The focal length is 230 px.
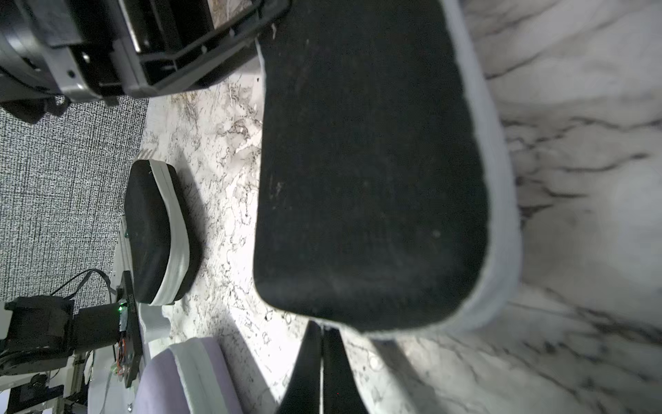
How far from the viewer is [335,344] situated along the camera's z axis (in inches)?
3.02

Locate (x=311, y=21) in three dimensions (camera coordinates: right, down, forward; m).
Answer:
(-0.005, -0.072, 0.099)

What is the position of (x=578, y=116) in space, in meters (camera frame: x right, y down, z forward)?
(0.071, -0.021, 0.064)

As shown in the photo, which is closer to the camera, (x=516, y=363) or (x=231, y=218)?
(x=516, y=363)

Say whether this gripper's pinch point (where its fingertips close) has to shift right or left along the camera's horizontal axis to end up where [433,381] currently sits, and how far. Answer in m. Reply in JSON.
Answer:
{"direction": "right", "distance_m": 0.039}

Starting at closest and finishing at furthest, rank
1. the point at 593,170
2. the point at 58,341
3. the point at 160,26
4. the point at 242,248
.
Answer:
the point at 593,170
the point at 160,26
the point at 242,248
the point at 58,341

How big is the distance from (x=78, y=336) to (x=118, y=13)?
0.472m

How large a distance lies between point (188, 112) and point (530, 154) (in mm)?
356

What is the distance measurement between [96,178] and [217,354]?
63.3cm

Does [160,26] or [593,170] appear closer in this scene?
[593,170]

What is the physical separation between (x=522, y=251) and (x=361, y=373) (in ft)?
0.259

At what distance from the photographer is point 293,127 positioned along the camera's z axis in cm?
9.8

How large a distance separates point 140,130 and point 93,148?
0.101 metres

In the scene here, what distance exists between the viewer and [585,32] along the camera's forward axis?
0.212 feet

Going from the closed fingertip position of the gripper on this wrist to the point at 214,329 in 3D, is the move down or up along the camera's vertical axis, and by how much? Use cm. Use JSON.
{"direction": "down", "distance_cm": 5.3}

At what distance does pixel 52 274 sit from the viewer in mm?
578

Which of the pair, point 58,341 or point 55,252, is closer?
point 58,341

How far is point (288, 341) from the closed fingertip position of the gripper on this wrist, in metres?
0.052

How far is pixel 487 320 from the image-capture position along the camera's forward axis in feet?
0.239

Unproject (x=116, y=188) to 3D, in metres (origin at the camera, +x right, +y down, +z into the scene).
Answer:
(-0.528, -0.028, 0.593)

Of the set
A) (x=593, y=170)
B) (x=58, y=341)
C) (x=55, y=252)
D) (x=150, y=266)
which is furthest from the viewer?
(x=55, y=252)

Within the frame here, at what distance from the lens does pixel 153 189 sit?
253mm

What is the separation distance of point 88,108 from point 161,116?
0.240 metres

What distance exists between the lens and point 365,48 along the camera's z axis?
7.9 cm

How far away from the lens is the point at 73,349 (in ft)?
1.145

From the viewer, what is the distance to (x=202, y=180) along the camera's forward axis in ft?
0.826

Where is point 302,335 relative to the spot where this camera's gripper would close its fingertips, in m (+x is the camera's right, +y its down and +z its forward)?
(-0.012, 0.019, 0.033)
